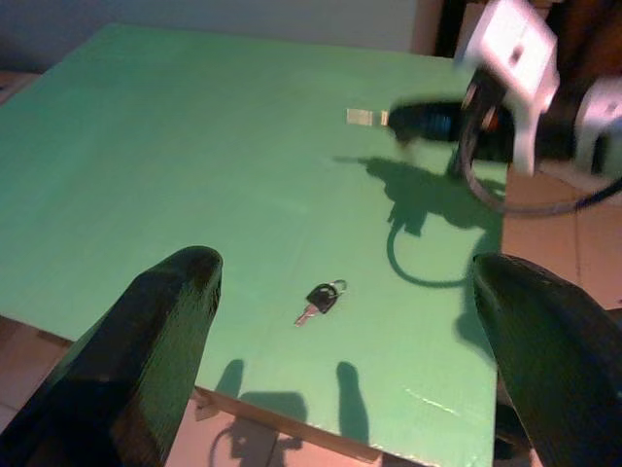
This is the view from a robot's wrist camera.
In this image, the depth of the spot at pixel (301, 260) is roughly 34.1 centimeters.
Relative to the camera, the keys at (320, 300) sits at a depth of 31.6 centimeters.
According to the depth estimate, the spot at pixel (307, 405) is 27.6 centimeters from the camera.
